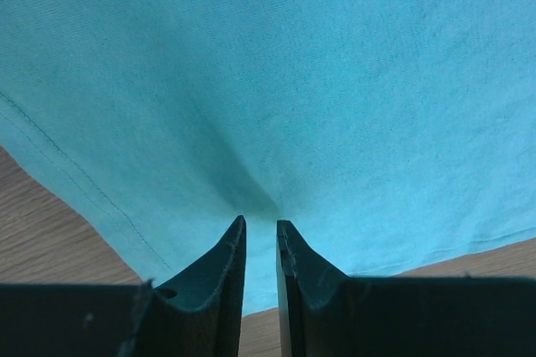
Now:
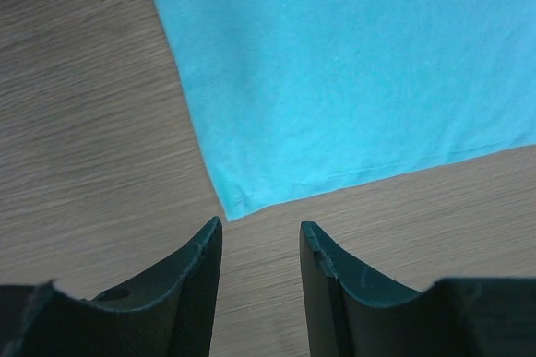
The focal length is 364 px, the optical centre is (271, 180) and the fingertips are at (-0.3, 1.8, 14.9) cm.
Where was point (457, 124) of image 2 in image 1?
[477, 214]
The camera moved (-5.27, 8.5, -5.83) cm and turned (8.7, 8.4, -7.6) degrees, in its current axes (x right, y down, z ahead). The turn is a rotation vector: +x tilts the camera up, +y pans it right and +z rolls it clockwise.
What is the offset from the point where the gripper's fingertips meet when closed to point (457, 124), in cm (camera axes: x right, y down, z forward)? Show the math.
Match in image 1: (477, 214)
Lens distortion: small
Corrected for the turn = (477, 214) rotated by (-8.7, -8.4, 7.6) degrees = (407, 290)
Parallax in y = 290 − 124 = 166 px
Pixels from centre = 290 − 180 = 110 px
Depth = (focal length × move down − pixels from centre × move ahead) / parallax = (364 × 8.5 − 110 × (-5.83)) / 166 = (3094 − (-641.3)) / 166 = 3735.3 / 166 = 22.5 cm
Right of the camera = (x − centre x) × depth / focal length = (457 − 271) × 22.5 / 364 = 11.5 cm
Down from the camera = (y − centre y) × depth / focal length = (124 − 180) × 22.5 / 364 = -3.5 cm
Offset = (right, down, depth) − fingertips = (11.5, -3.5, 22.5) − (-0.3, 1.8, 14.9) = (11.8, -5.3, 7.6) cm
Between the fingers? no
